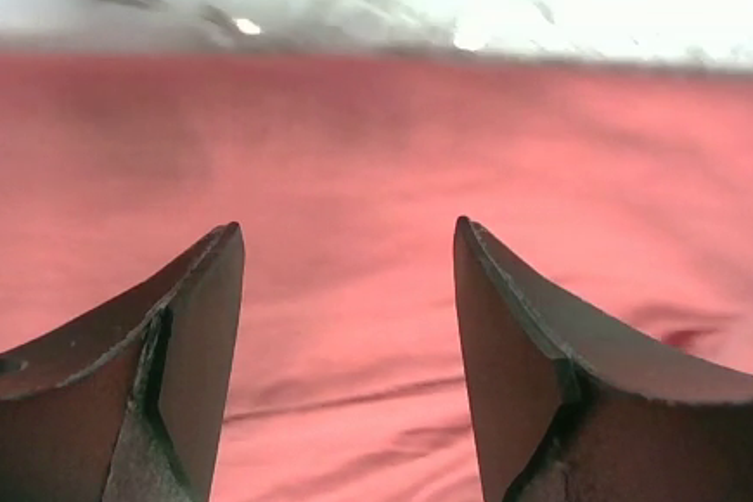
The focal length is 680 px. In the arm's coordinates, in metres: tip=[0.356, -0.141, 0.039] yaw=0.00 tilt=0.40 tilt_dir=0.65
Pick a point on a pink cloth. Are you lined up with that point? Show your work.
Pink cloth: pixel (343, 168)
Going straight down, the gripper lands at: (307, 159)
Gap right in the picture ≈ 0.009 m
Gap up in the picture ≈ -0.005 m
Picture right, in the arm's axes = (cos(yaw), sin(yaw)) = (cos(0.00), sin(0.00)) = (1.000, 0.000)
Picture up, in the arm's axes = (-sin(yaw), cos(yaw)) = (0.000, 1.000)
Move = gap right * picture right + gap up * picture up = 0.009 * (1.000, 0.000) + (-0.005) * (0.000, 1.000) = (0.009, -0.005) m
New position = tip + move = (0.356, -0.141) + (0.009, -0.005) = (0.365, -0.146) m
Length of the move = sqrt(0.009^2 + (-0.005)^2) = 0.010 m
Lined up (within 0.02 m)? 0.010 < 0.02, so yes
